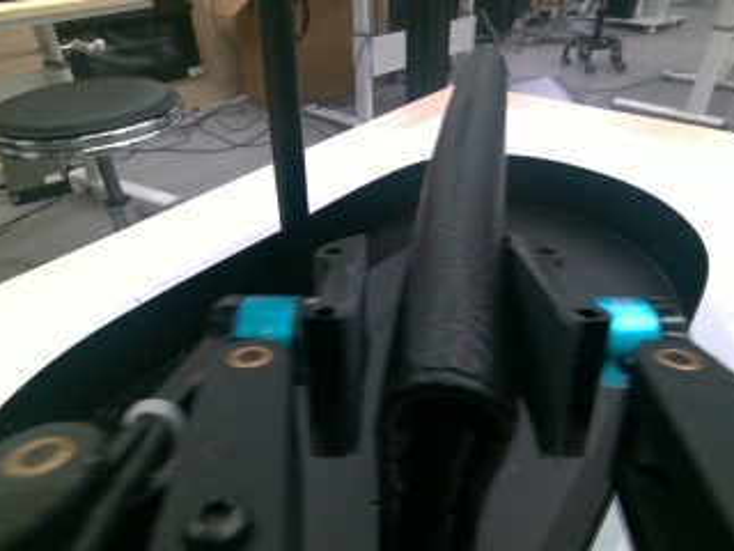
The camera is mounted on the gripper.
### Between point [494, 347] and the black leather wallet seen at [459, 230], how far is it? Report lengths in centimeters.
3.5 cm

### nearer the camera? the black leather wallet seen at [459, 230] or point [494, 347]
Point [494, 347]

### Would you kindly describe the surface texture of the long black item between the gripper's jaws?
It has a grained, slightly pebbled texture.

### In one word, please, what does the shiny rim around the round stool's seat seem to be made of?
Metal

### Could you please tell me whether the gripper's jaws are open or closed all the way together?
The gripper's jaws are open, with a gap between them.

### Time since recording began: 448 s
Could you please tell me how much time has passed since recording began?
448 seconds have passed since recording began.

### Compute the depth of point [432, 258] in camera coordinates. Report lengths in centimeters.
10.1 cm

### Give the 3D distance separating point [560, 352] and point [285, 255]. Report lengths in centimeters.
15.1 cm

